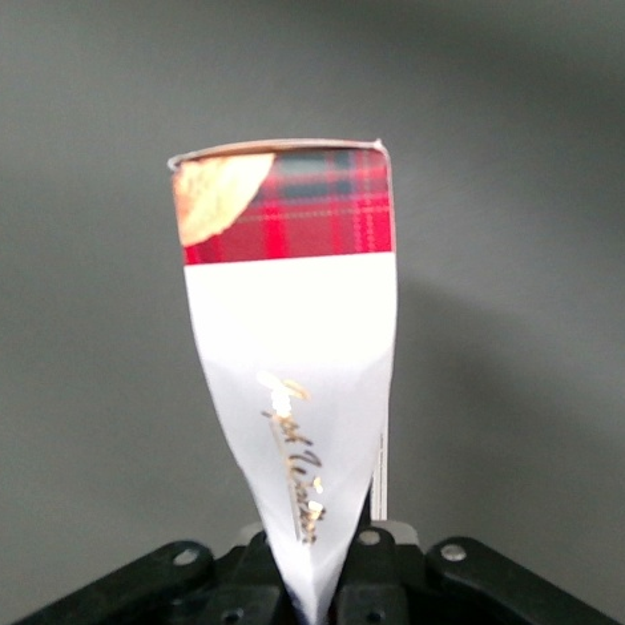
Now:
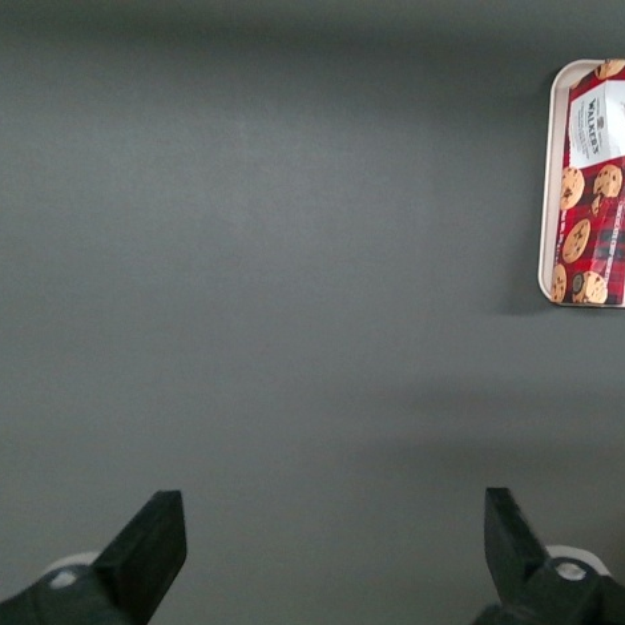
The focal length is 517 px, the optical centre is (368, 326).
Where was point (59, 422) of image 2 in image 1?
[6, 493]
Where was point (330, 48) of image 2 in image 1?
[590, 113]
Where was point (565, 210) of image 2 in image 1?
out of view
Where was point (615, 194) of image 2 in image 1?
out of view
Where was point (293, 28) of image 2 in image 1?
[542, 63]
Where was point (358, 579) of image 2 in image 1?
out of view
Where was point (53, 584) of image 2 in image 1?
on the gripper
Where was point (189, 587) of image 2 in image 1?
out of view
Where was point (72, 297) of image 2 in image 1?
[80, 338]
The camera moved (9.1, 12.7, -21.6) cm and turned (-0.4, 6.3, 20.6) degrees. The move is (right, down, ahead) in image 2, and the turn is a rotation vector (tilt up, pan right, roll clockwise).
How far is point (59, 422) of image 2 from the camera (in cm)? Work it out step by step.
In image 1: (6, 493)
Lens distortion: small
Without the rotation = (6, 493) rotated by (0.4, -6.3, -20.6) degrees = (8, 639)
Disparity in y = 639 − 422 = 217 px
Pixels from centre = 639 − 326 = 313 px
Depth = (focal length × move down − pixels from centre × move ahead) ÷ disparity = (517 × 12.7 − 313 × (-21.6)) ÷ 217 = (6565.9 − (-6760.8)) ÷ 217 = 13326.7 ÷ 217 = 61.4 cm
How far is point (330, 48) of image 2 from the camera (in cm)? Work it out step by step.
In image 1: (590, 113)
Lens distortion: small
Without the rotation = (590, 113) rotated by (0.4, -6.3, -20.6) degrees = (442, 63)
Disparity in x = 442 − 330 = 112 px
Pixels from centre = 442 − 368 = 74 px
Depth = (focal length × move right − pixels from centre × move ahead) ÷ disparity = (517 × 9.1 − 74 × (-21.6)) ÷ 112 = (4704.7 − (-1598.4)) ÷ 112 = 6303.1 ÷ 112 = 56.3 cm
